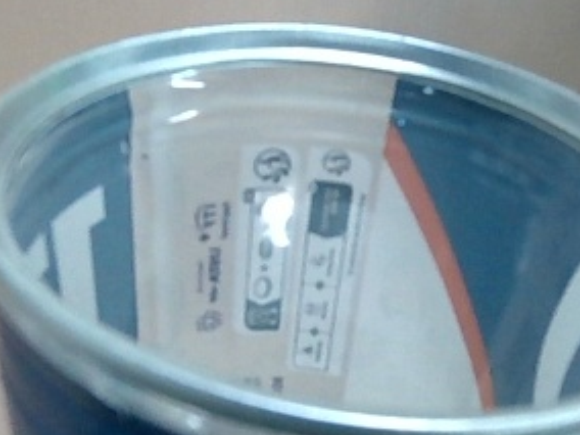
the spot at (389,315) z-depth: 6.6 inches.
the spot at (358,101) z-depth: 6.1 inches.
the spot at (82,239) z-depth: 5.5 inches.
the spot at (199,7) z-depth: 12.7 inches.
